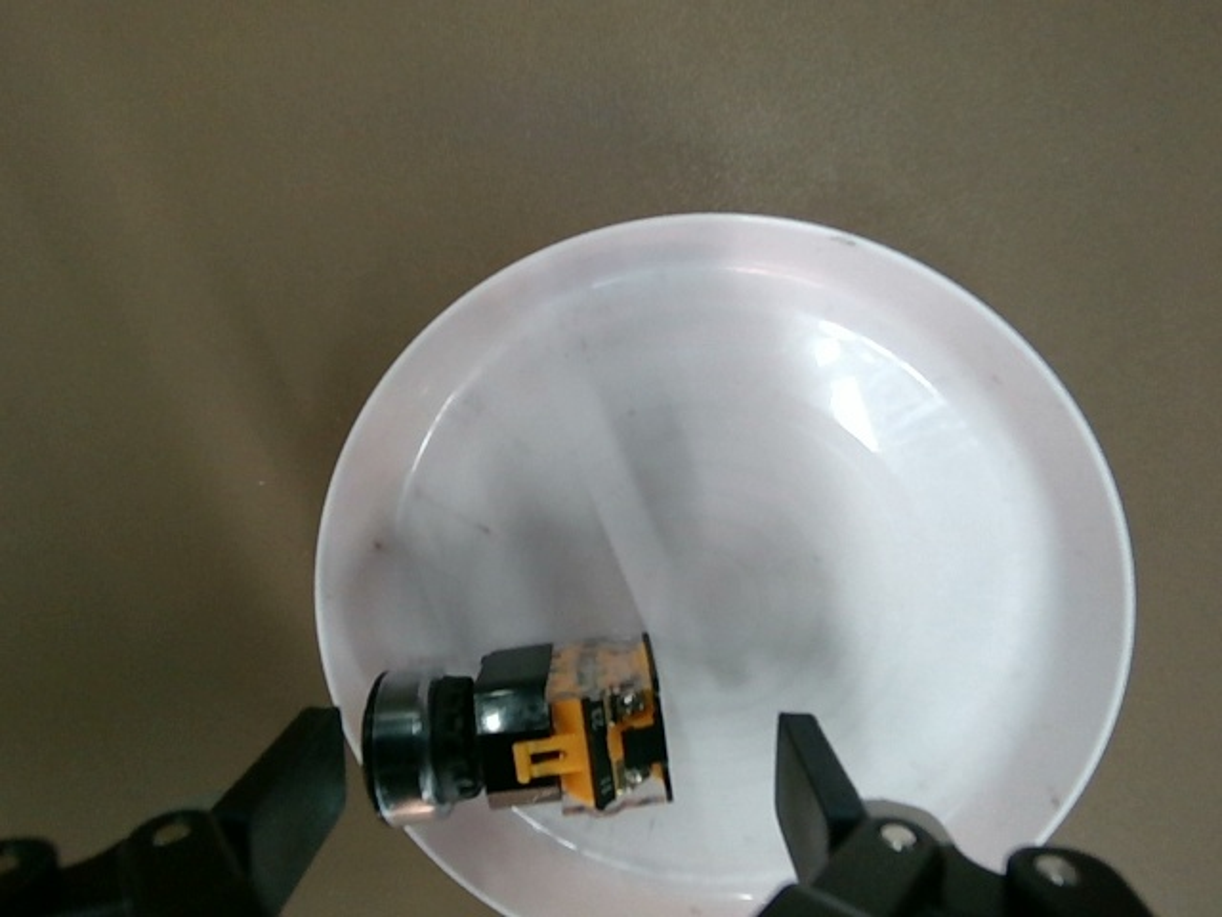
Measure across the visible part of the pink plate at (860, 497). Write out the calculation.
Actual size ≈ 18.2 cm
Opposite edges: (320, 640), (1115, 487)
Size in the image = sqrt((1115 - 320)^2 + (640 - 487)^2) = 810 px
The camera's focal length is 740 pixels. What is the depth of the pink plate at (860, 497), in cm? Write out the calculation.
Distance = focal length * actual size / size in the image = 740 * 18.2 / 810 = 16.6 cm
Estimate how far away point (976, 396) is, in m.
0.16
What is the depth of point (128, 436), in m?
0.20
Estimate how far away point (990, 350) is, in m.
0.15
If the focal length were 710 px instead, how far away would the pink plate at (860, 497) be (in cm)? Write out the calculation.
Distance = focal length * actual size / size in the image = 710 * 18.2 / 810 = 16.0 cm
